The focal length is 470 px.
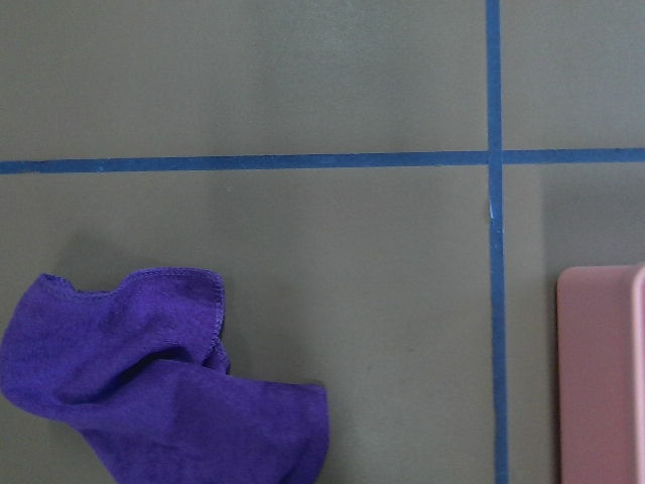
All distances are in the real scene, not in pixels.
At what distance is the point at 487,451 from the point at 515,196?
186 millimetres

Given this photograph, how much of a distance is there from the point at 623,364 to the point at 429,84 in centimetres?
21.9

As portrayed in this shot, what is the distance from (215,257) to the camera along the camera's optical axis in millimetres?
346

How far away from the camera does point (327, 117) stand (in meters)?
0.343

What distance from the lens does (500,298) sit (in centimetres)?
33.8

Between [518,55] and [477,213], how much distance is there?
4.66 inches

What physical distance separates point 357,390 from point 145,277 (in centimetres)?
17.3

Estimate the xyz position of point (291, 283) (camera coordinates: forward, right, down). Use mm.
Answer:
(344, -24, 32)

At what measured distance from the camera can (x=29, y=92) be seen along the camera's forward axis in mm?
350

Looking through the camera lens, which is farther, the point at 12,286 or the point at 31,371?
the point at 12,286

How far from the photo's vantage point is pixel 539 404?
336 millimetres

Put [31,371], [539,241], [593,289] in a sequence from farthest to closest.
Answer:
[539,241], [31,371], [593,289]

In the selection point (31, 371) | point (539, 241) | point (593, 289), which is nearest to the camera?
point (593, 289)

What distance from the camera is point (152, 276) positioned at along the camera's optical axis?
33.5 cm

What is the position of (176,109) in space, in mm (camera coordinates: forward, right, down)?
(347, -109, -97)

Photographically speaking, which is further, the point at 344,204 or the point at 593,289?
the point at 344,204

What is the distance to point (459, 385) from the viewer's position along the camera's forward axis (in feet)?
1.111

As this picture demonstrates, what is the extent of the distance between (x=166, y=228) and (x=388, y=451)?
0.760 ft

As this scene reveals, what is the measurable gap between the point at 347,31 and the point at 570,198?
7.99 inches

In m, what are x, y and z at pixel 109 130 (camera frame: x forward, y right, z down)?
(0.348, -0.160, -0.082)

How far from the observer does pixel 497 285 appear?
33.8 cm

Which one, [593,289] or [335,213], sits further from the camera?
[335,213]

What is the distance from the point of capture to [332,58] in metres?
0.343
